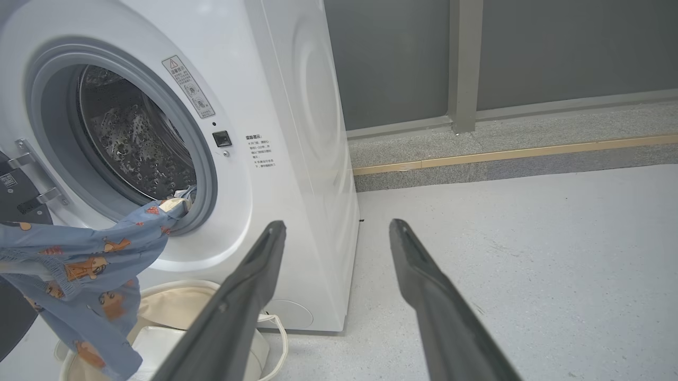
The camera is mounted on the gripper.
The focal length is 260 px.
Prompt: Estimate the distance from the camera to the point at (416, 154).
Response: 40.4 inches from the camera.

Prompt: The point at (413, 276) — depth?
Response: It's about 3.2 inches away.

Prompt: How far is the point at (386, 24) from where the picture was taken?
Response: 38.8 inches from the camera.

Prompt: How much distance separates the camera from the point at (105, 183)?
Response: The point at (105, 183) sits about 19.8 inches away.

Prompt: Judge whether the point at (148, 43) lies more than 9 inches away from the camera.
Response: yes

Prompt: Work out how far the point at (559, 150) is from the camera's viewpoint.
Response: It's 35.1 inches away.

